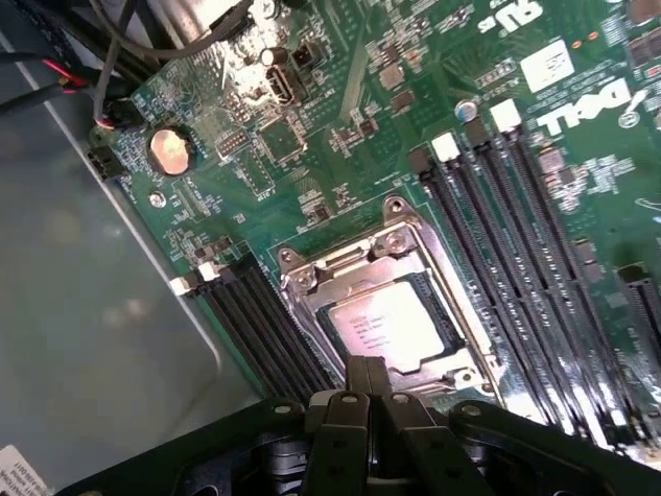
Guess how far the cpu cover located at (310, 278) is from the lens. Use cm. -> roughly 18.3 cm
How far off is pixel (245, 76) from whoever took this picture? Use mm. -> roughly 164 mm
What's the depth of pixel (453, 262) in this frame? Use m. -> roughly 0.166 m
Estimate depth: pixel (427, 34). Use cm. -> roughly 14.0 cm
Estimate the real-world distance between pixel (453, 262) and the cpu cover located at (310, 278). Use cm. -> roughly 6.1 cm
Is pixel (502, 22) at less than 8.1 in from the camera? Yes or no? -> yes
